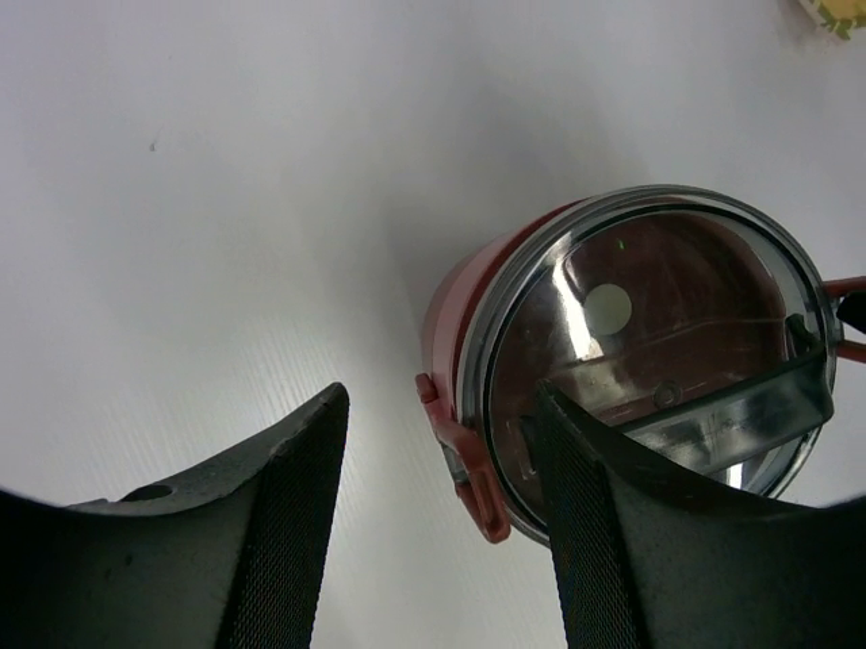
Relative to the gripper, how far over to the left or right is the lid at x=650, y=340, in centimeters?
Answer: 8.9 centimeters to the right.
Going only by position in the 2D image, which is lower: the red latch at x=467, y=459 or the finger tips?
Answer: The red latch at x=467, y=459.
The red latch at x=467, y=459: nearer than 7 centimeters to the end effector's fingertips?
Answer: Yes.
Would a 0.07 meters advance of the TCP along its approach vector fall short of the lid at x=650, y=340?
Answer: No.
